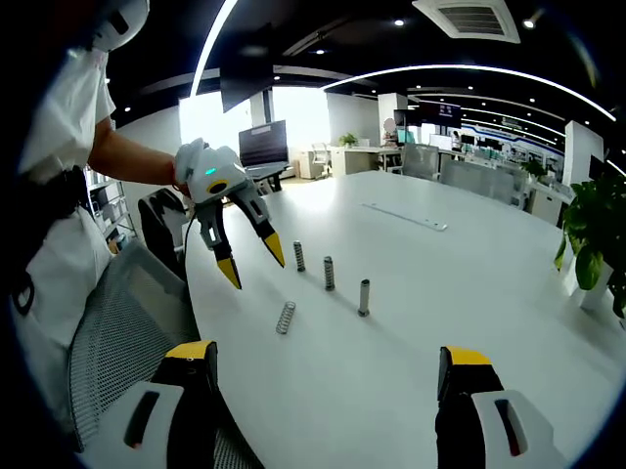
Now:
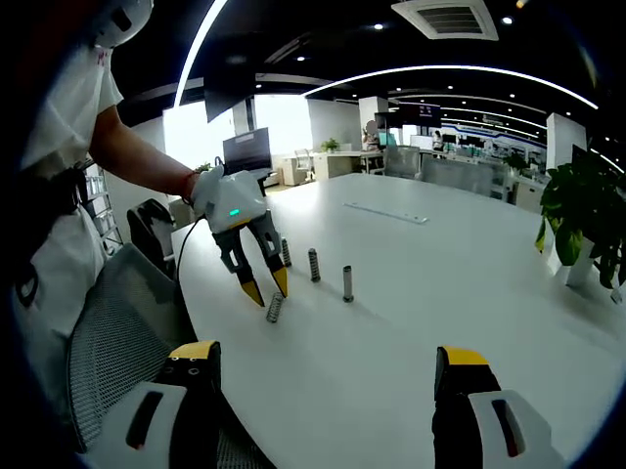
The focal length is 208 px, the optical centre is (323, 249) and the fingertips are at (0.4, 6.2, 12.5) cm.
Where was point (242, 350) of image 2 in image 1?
[248, 358]
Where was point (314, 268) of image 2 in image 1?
[329, 277]
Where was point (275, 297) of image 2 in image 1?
[287, 306]
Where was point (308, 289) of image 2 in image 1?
[321, 298]
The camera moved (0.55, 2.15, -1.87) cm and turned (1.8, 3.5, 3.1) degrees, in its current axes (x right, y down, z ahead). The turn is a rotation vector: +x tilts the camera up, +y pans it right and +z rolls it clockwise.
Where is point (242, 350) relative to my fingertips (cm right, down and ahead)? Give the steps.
Same point in image 1: (248, 358)
Lens distortion: too large to triangulate
Depth ≈ 23.5 cm
Right of the camera ≈ -10.6 cm
Down from the camera ≈ 13.2 cm
From the fingertips = (right, down, depth) - fingertips = (-10.6, 13.2, 23.5) - (0.4, 6.2, 12.5) = (-11.0, 7.0, 11.0) cm
Is that point where the fingertips would close? no
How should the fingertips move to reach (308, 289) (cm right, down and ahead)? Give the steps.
Same point in image 1: (321, 298)
Lens distortion: small
With the camera's turn undone = (321, 298) rotated by (-1.8, -3.5, -3.1) degrees = (311, 305)
Disparity in y = 305 - 289 = 16 px
Pixels from centre = 305 - 249 = 56 px
Depth = (focal length · move down - pixels from centre · move ahead) / disparity = (208 · 2.15 - 56 · (-1.87)) / 16 = (447.2 - (-104.72)) / 16 = 551.92 / 16 = 34.5 cm
Right of the camera = (x - centre x) · depth / focal length = (308 - 323) · 34.5 / 208 = -2.5 cm
Down from the camera = (y - centre y) · depth / focal length = (289 - 249) · 34.5 / 208 = 6.6 cm
From the fingertips = (right, down, depth) - fingertips = (-2.5, 6.6, 34.5) - (0.4, 6.2, 12.5) = (-2.9, 0.4, 22.0) cm
Is that point where the fingertips would close? no
